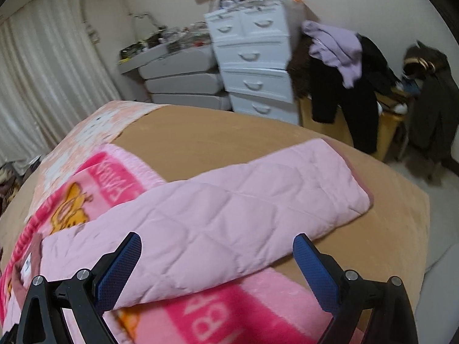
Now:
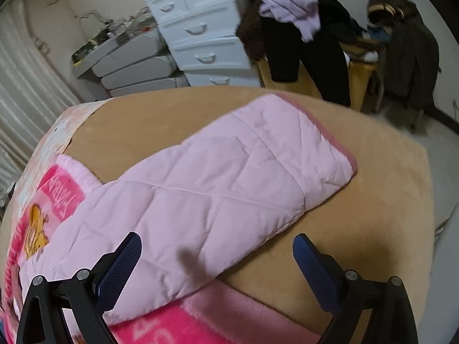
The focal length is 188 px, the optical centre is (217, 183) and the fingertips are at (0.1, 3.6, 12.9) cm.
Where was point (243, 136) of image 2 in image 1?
[300, 168]
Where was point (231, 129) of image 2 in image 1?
[291, 161]
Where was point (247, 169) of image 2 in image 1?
[302, 191]
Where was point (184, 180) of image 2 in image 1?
[256, 191]
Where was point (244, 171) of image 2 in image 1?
[300, 192]
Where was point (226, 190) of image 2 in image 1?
[288, 202]
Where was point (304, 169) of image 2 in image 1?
[339, 197]
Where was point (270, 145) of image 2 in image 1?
[318, 177]
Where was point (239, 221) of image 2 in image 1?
[296, 224]
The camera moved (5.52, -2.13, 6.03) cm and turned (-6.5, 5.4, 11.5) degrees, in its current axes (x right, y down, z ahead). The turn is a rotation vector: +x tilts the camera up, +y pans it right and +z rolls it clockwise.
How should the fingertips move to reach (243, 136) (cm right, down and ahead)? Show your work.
Same point in image 1: (300, 168)
Lens distortion: too large to triangulate
Estimated depth ≈ 17.8 cm
Right of the camera ≈ 2.5 cm
Down from the camera ≈ -4.6 cm
Offset = (right, down, depth) - fingertips = (2.5, -4.6, 17.8) - (0.1, 3.6, 12.9) = (2.4, -8.2, 4.9) cm
Between the fingers? no
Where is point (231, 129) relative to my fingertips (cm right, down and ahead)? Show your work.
Same point in image 1: (291, 161)
Lens distortion: too large to triangulate
Estimated depth ≈ 18.9 cm
Right of the camera ≈ 1.4 cm
Down from the camera ≈ -5.6 cm
Offset = (right, down, depth) - fingertips = (1.4, -5.6, 18.9) - (0.1, 3.6, 12.9) = (1.3, -9.2, 6.0) cm
Between the fingers? no
